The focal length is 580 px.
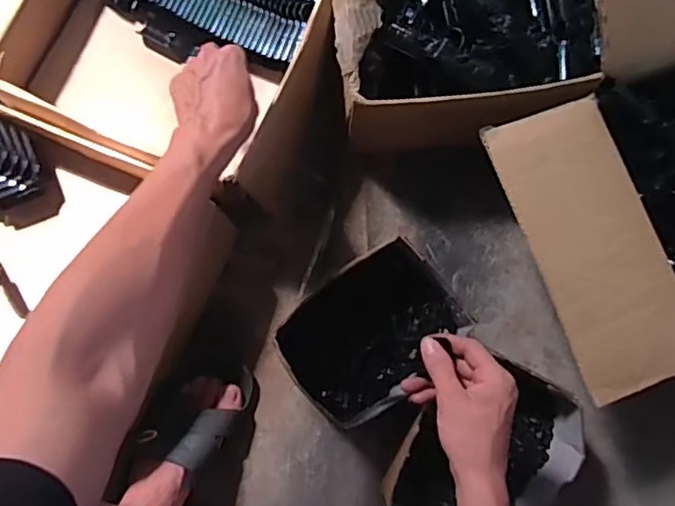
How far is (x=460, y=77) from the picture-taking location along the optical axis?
0.659 m

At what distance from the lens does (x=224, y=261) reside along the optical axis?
0.730 meters

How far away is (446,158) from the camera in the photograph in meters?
0.737

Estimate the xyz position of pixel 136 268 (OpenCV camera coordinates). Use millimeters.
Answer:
(-128, 10, 373)

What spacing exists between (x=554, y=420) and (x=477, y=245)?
225 mm

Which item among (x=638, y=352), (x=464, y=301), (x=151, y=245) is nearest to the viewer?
(x=151, y=245)

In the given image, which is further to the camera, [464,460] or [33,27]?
[33,27]

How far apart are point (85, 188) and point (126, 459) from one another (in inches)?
11.97

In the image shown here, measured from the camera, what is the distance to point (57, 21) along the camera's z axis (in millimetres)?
674

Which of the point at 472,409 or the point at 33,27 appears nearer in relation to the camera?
the point at 472,409

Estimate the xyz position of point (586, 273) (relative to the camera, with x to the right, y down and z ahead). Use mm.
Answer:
(249, 20, 586)

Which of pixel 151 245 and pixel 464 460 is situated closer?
pixel 151 245

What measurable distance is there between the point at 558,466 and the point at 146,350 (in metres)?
0.479

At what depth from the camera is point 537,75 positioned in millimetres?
688

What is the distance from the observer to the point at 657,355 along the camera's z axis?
23.17 inches

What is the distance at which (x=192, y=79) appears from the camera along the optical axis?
0.524 m

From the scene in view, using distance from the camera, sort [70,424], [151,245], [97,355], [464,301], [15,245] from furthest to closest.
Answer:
[464,301] → [15,245] → [151,245] → [97,355] → [70,424]

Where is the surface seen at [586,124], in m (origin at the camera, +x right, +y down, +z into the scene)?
(0.259, -0.133, 0.607)

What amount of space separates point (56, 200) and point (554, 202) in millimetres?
539

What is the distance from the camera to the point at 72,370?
0.320 metres

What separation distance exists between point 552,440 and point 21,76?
72.7 cm

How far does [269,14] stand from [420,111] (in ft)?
0.700

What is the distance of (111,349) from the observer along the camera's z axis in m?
0.343
